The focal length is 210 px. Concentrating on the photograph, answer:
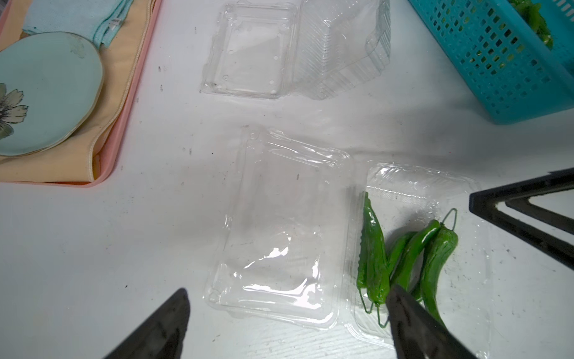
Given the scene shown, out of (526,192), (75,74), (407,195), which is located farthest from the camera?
(75,74)

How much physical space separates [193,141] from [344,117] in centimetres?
22.4

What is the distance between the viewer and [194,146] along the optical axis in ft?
1.000

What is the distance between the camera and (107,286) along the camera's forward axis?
0.847ft

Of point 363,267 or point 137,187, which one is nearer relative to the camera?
point 363,267

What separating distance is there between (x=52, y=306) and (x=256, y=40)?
443 millimetres

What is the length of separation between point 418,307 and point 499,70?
333 millimetres

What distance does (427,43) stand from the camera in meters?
0.346

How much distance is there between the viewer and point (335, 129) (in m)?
0.310

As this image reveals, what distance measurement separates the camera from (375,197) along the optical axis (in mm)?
284

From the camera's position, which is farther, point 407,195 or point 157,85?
point 157,85

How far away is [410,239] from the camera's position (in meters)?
0.251

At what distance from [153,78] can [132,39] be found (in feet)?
0.263

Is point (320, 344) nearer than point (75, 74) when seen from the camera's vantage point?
Yes

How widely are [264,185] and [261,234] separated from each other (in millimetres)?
62

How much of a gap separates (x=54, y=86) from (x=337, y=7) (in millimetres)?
470

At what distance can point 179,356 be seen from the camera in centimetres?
8.5

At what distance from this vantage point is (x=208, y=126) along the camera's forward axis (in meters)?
0.313

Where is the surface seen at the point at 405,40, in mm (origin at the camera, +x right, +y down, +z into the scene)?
(195, -213, 348)

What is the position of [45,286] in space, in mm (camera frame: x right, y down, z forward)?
(-301, 125, 259)

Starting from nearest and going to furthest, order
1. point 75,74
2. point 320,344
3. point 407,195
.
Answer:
point 320,344
point 407,195
point 75,74

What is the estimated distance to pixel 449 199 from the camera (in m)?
0.283

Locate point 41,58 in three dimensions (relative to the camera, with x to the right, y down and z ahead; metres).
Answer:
(-0.383, -0.178, 0.322)
